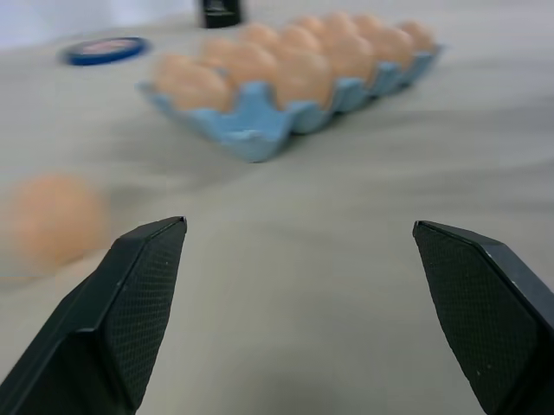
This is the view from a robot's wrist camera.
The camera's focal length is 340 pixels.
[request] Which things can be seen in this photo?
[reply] Eggs, blue tray, blue ring-shaped object, black object, gripper jaws, tabletop
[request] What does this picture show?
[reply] A gripper's two dark jaws are open above a pale tabletop, with a blue carton of eggs, a blurry round orange object and a couple of other items beyond them.
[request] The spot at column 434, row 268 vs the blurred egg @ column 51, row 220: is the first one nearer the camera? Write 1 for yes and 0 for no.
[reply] 1
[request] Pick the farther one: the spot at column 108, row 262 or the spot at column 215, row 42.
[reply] the spot at column 215, row 42
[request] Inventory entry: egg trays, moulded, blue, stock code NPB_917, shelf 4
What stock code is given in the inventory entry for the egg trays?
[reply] NPB_917
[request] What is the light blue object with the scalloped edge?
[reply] An egg carton
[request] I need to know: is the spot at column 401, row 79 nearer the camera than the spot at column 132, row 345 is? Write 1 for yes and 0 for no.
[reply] 0
